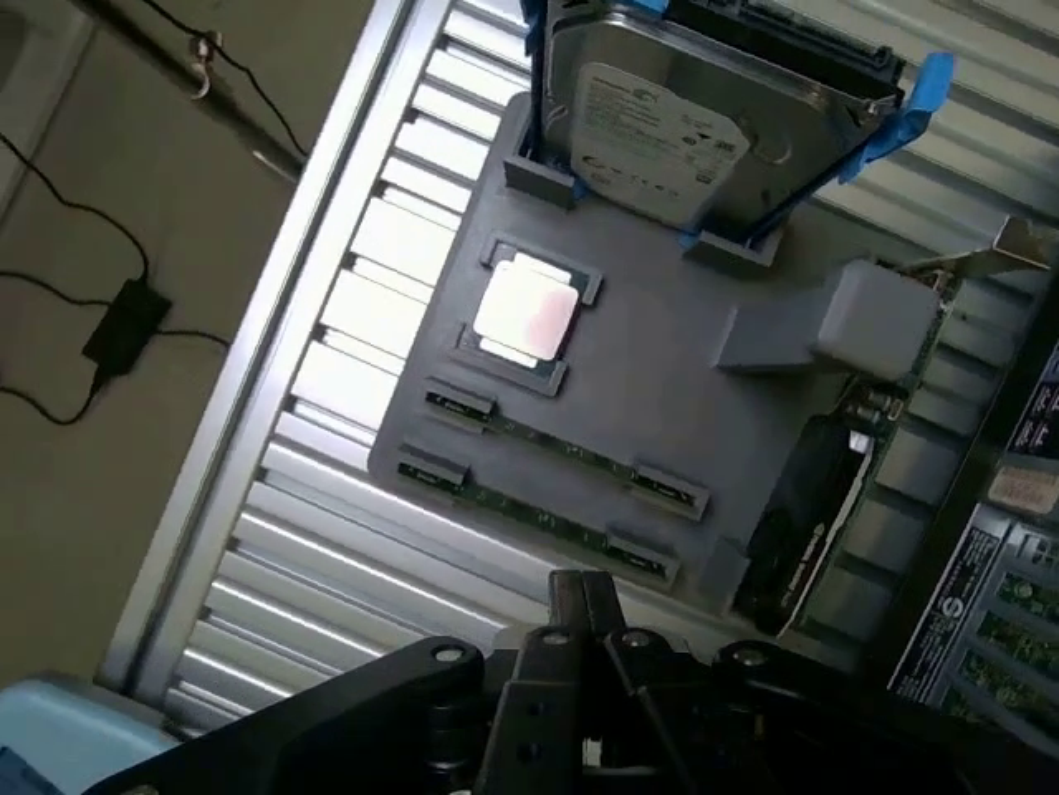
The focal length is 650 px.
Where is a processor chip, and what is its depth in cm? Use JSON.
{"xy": [527, 307], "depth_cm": 30.9}
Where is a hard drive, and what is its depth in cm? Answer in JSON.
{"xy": [712, 111], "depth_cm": 20.0}
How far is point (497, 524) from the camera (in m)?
0.333
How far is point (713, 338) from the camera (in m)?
0.322
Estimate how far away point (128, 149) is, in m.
1.172
